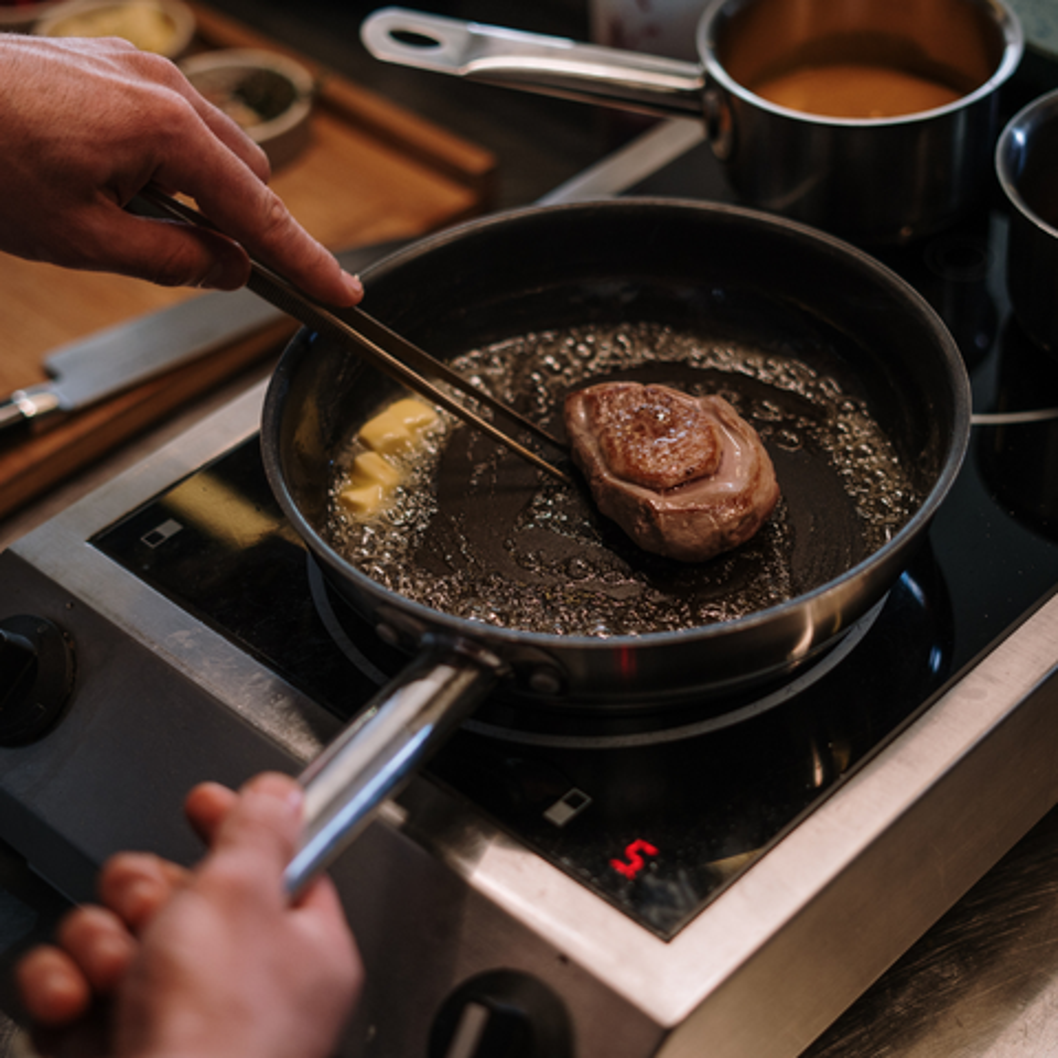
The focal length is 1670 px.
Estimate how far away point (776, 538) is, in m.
0.67
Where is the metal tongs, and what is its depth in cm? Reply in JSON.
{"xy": [366, 342], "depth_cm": 64.5}
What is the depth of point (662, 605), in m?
0.65
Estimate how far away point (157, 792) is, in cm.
61.8
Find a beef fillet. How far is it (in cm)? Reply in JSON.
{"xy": [671, 468], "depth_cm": 66.1}
